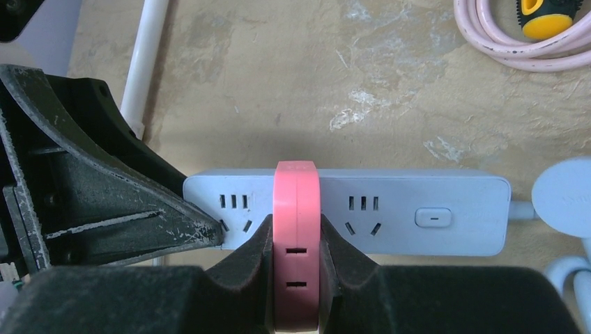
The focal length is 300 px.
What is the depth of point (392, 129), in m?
0.22
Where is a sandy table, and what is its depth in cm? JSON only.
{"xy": [390, 76], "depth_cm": 22.1}
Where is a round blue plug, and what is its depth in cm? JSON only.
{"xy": [564, 195], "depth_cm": 13.1}
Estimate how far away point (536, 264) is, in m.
0.17
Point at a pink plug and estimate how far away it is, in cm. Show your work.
Pixel: (296, 184)
Opposite edges: (272, 246), (319, 246)
Apparent size = 319 - 272 = 47 px
Real size ~ 1.6 cm
Distance from the camera = focal length * real size / apparent size = 300 * 1.6 / 47 = 10.2 cm
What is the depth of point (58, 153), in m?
0.14
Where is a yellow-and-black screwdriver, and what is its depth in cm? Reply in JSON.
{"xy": [540, 17], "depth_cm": 15.7}
